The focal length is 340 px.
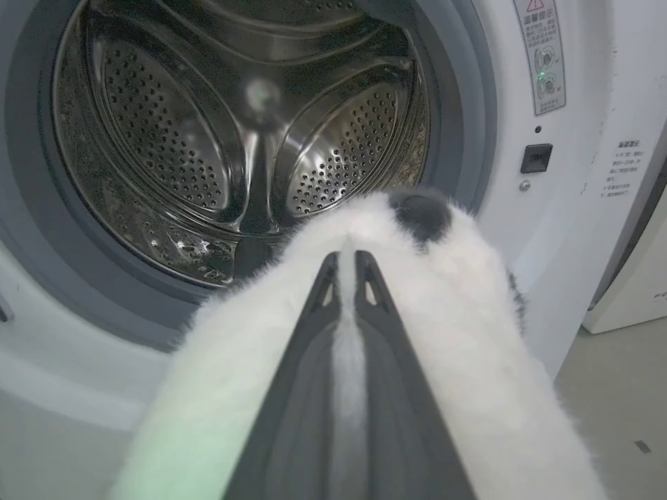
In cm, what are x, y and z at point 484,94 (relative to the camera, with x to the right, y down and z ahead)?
(10.0, -10.4, 21.8)

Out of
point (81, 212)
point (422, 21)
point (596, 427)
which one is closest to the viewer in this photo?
point (422, 21)

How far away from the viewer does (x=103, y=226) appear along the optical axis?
314 mm

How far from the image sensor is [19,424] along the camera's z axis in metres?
0.28

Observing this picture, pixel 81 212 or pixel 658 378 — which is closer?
pixel 81 212

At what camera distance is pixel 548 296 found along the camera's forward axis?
1.024 feet

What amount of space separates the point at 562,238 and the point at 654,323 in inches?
27.96

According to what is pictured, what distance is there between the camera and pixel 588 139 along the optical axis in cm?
23.7

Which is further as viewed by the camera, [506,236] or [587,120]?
[506,236]

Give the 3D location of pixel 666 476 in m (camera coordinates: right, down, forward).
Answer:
(0.507, 0.349, 0.469)

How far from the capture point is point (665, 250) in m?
0.56

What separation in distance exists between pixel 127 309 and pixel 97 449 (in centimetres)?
15.4

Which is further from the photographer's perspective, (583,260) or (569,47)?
(583,260)

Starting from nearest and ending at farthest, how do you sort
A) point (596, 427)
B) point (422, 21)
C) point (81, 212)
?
point (422, 21) < point (81, 212) < point (596, 427)

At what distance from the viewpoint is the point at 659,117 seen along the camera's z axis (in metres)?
0.23

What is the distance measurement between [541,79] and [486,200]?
0.09 metres

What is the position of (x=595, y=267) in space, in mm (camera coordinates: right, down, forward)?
(246, 17, 303)

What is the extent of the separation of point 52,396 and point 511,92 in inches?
16.60

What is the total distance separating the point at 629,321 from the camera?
2.250ft

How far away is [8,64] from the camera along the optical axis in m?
0.17

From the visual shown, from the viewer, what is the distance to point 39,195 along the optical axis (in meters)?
0.23

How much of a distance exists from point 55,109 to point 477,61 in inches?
11.91

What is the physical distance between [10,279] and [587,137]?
42.4 centimetres
